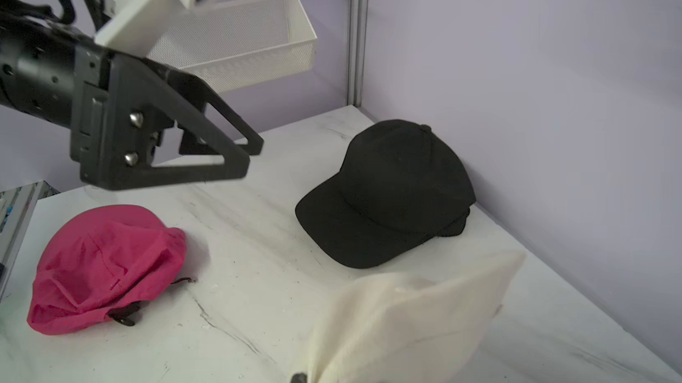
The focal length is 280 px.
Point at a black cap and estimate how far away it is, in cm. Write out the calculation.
Pixel: (399, 196)
Endpoints: (333, 258), (447, 146)
Size in pixels = sqrt((447 - 333)**2 + (258 - 146)**2) = 160 px
True size ~ 20.3 cm
Depth = focal length * true size / size in pixels = 280 * 20.3 / 160 = 35.5 cm
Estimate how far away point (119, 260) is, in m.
0.404
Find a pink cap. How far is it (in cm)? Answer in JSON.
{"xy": [112, 260], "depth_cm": 40.0}
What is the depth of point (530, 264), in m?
0.373
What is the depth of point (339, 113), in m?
0.689
